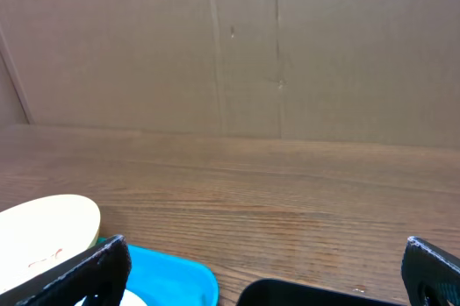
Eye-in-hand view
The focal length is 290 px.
Question: How far is the turquoise tray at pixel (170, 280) from my fingertips? Roughly is fine.
Answer: 27 cm.

